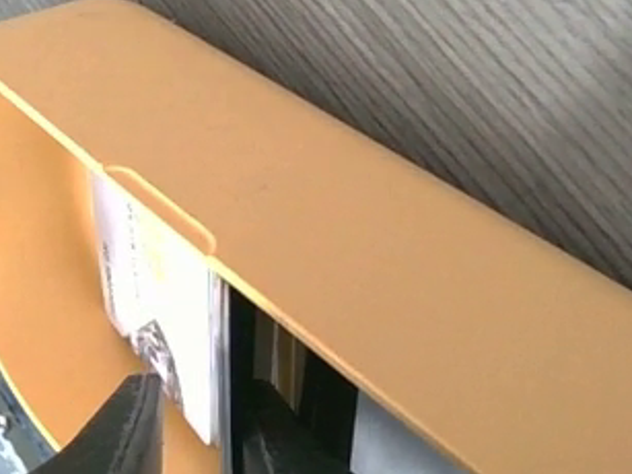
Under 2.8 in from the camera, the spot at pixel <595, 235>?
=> Nope.
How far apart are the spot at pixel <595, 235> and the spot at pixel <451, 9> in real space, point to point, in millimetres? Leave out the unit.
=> 36
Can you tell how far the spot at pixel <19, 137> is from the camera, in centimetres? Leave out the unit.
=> 20.1
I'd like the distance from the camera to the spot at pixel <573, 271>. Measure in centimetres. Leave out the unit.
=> 11.7
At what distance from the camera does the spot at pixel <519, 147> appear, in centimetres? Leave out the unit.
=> 12.7
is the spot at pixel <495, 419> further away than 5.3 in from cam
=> Nope.
